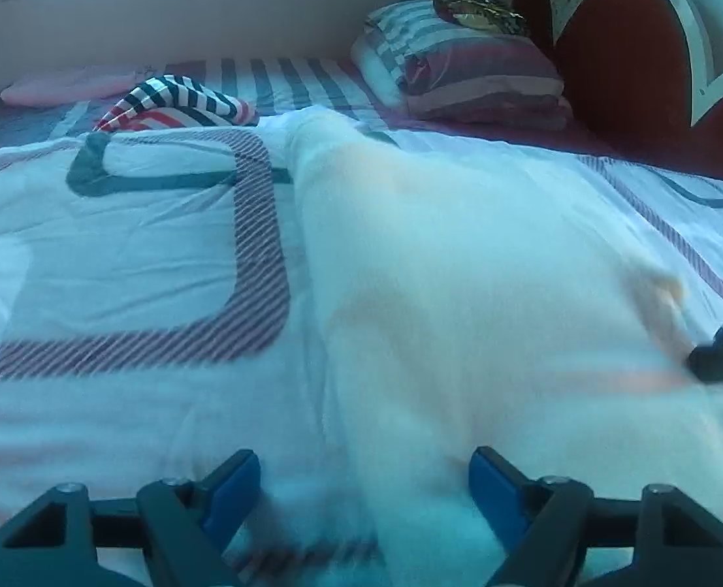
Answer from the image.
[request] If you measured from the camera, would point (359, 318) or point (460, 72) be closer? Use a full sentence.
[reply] Between point (359, 318) and point (460, 72), the one that comes first in depth is point (359, 318).
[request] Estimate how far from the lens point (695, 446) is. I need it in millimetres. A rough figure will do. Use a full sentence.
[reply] The z-distance from the camera to point (695, 446) is 179 millimetres.
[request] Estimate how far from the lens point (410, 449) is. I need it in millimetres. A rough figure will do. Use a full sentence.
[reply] The distance from the camera to point (410, 449) comes out to 165 millimetres.
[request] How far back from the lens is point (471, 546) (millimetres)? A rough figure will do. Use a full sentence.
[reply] Point (471, 546) sits 138 millimetres from the camera.
